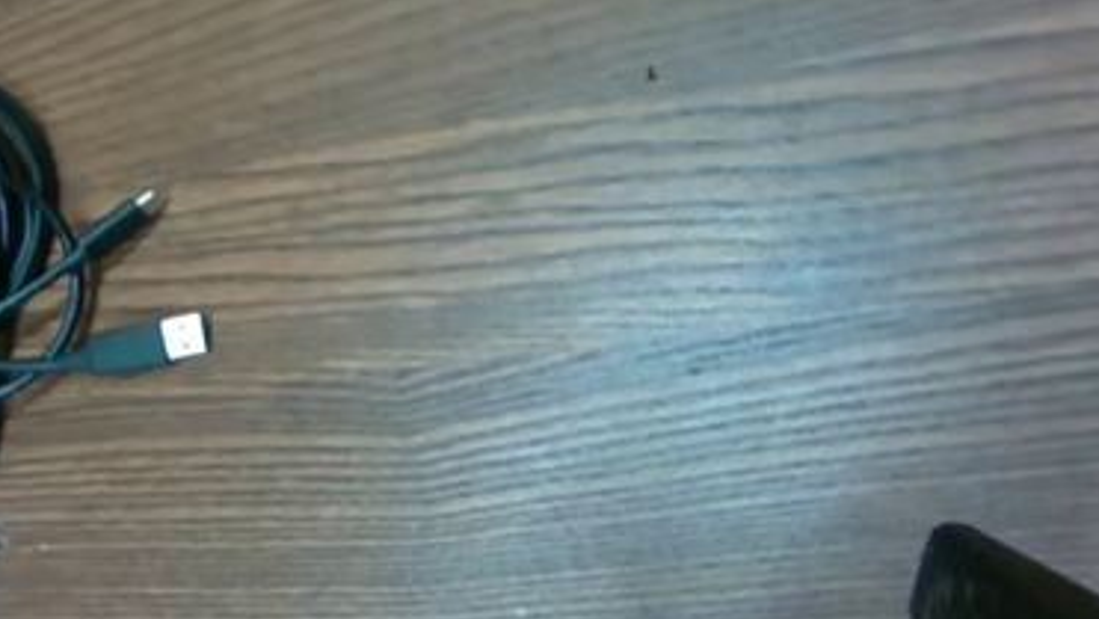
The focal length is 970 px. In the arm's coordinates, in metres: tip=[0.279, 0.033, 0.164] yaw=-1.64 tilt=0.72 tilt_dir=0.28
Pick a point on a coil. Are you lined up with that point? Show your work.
Coil: pixel (19, 217)
Where the gripper would land, going straight down: (638, 498)
Error right in the picture ≈ -0.210 m
Error up in the picture ≈ 0.090 m
Picture right, in the arm's axes = (cos(yaw), sin(yaw)) = (cos(-1.64), sin(-1.64)) = (-0.069, -0.998)
Picture up, in the arm's axes = (-sin(yaw), cos(yaw)) = (0.998, -0.069)
Move = error right × picture right + error up × picture up = -0.210 × (-0.069, -0.998) + 0.090 × (0.998, -0.069) = (0.104, 0.203) m
Goal = tip + move = (0.279, 0.033) + (0.104, 0.203) = (0.383, 0.236) m
Distance to move = √(0.104² + 0.203²) = 0.228 m
Lined up (within 0.02 m)? 0.228 ≥ 0.02, so no
